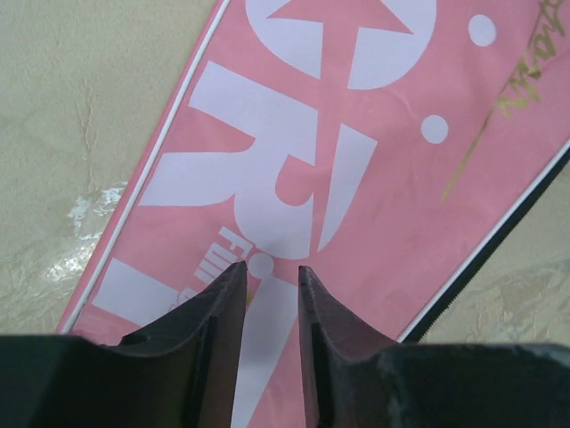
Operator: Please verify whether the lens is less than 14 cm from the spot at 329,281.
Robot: No.
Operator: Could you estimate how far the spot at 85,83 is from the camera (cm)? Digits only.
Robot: 19.4
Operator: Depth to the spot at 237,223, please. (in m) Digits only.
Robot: 0.188
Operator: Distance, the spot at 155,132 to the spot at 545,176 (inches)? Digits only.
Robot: 8.8
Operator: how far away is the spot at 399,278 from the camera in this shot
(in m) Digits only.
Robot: 0.193
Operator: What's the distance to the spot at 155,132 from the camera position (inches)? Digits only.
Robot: 7.3
